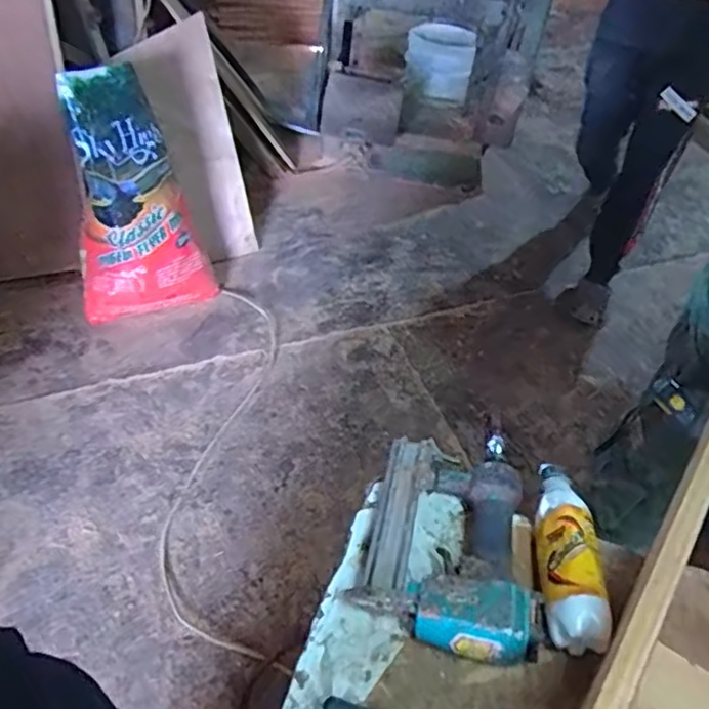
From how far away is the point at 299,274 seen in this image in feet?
7.361

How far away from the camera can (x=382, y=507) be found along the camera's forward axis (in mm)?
689

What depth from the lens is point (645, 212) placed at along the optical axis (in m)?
2.132

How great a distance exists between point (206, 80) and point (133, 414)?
117.2cm

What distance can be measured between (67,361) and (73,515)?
0.513m

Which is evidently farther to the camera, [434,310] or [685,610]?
[434,310]

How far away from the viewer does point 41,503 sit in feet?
5.094

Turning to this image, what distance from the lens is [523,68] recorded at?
2444mm

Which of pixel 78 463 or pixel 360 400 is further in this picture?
pixel 360 400

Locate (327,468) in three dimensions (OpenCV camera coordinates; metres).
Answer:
(-0.069, 0.289, 1.673)

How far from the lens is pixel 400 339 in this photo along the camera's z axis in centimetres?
208.8

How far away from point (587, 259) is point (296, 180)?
3.686 feet

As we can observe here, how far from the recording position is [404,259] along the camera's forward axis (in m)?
2.345

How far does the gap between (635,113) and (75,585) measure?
207.7 cm

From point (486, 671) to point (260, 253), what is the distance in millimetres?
1892

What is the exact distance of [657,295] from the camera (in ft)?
7.265

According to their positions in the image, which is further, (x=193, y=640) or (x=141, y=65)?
(x=141, y=65)

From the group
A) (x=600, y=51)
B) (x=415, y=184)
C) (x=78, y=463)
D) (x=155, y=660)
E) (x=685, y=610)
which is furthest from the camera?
(x=415, y=184)

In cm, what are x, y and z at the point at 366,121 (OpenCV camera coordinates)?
(4.4, -86.3, 244.9)

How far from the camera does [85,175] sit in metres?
1.782

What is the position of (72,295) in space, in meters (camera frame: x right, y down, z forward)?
(-0.896, -0.187, 2.100)

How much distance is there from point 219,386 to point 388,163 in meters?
1.238

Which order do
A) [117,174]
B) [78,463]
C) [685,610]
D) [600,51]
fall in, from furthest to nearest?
[600,51] > [117,174] > [78,463] > [685,610]
